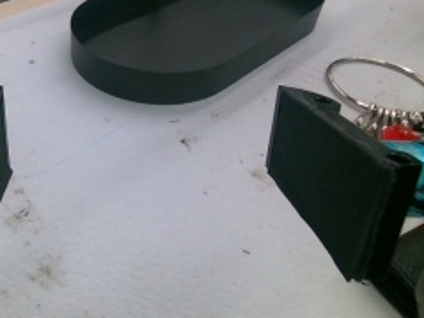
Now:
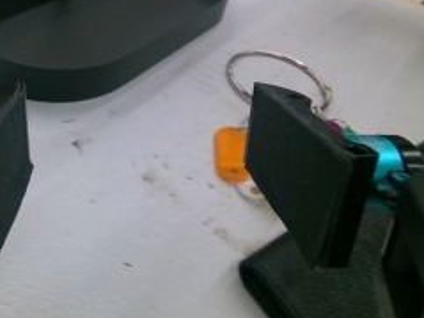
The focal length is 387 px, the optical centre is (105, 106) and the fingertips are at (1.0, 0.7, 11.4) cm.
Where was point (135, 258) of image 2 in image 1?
[253, 246]
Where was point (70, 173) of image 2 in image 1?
[181, 167]
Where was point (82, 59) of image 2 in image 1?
[180, 66]
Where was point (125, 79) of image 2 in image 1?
[224, 83]
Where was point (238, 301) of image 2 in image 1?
[365, 294]
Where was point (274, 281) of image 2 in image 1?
[406, 274]
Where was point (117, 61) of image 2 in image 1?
[216, 67]
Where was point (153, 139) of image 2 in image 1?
[257, 139]
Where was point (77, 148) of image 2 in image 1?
[185, 145]
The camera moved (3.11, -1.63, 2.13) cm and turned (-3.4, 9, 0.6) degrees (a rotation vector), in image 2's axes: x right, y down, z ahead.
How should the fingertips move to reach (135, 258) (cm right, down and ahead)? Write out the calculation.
In image 1: (253, 246)
Lens distortion: small
With the camera's turn undone = (253, 246) rotated by (3.4, -9, -0.6) degrees = (186, 214)
Parallax in x = 186 - 135 = 51 px
Pixels from centre = 186 - 105 = 81 px
Depth = (focal length * move right - pixels from centre * move ahead) / parallax = (387 * 3.11 - 81 * 2.13) / 51 = (1203.57 - 172.53) / 51 = 1031.04 / 51 = 20.2 cm
Right of the camera = (x - centre x) * depth / focal length = (135 - 105) * 20.2 / 387 = 1.6 cm
Down from the camera = (y - centre y) * depth / focal length = (258 - 106) * 20.2 / 387 = 7.9 cm
From the fingertips = (right, down, depth) - fingertips = (1.6, 7.9, 20.2) - (1.0, 0.7, 11.4) = (0.6, 7.2, 8.8) cm
Between the fingers? no
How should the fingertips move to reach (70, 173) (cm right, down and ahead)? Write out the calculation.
In image 1: (181, 167)
Lens distortion: small
With the camera's turn undone = (181, 167) rotated by (3.4, -9, -0.6) degrees = (119, 142)
Parallax in x = 119 - 70 = 49 px
Pixels from centre = 119 - 105 = 14 px
Depth = (focal length * move right - pixels from centre * move ahead) / parallax = (387 * 3.11 - 14 * 2.13) / 49 = (1203.57 - 29.82) / 49 = 1173.75 / 49 = 24.0 cm
Right of the camera = (x - centre x) * depth / focal length = (70 - 105) * 24.0 / 387 = -2.2 cm
Down from the camera = (y - centre y) * depth / focal length = (173 - 106) * 24.0 / 387 = 4.2 cm
From the fingertips = (right, down, depth) - fingertips = (-2.2, 4.2, 24.0) - (1.0, 0.7, 11.4) = (-3.2, 3.5, 12.6) cm
Between the fingers? no
